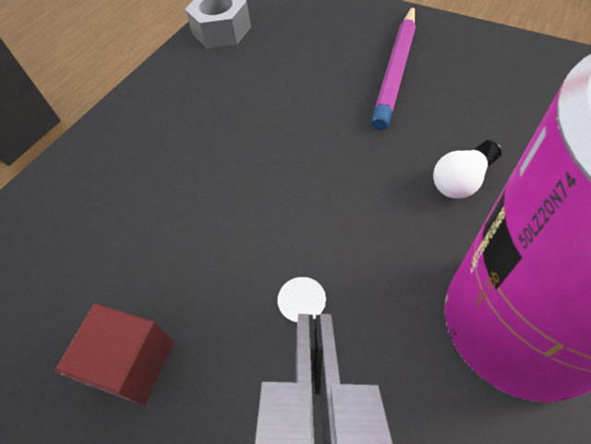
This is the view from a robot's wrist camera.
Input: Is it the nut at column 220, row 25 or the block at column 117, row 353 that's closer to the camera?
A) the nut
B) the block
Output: B
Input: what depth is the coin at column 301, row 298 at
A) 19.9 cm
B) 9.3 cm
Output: A
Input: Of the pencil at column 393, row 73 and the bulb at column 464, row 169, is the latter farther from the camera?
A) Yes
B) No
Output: B
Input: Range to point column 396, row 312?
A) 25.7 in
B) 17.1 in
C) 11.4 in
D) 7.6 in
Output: D
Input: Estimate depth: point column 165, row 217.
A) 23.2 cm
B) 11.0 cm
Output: A
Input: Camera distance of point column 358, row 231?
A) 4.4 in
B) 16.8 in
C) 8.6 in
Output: C
